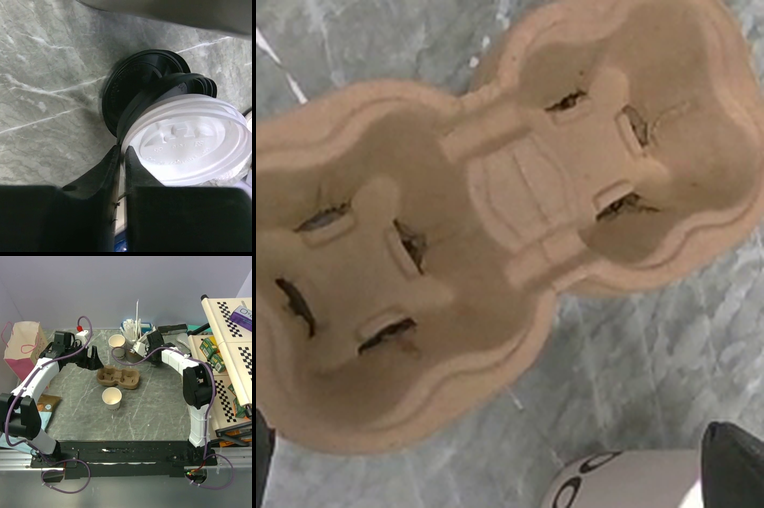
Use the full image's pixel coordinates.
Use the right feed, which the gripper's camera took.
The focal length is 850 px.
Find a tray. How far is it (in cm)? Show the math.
Pixel: (475, 204)
Edge pixels: (432, 86), (540, 348)
Apparent size = sqrt((540 - 432)^2 + (348 - 86)^2) = 283 px
Actual size: about 9.0 cm
Depth = focal length * actual size / apparent size = 850 * 9.0 / 283 = 27.0 cm
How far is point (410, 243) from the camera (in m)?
0.304
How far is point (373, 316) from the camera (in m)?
0.297
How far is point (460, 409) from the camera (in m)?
0.265
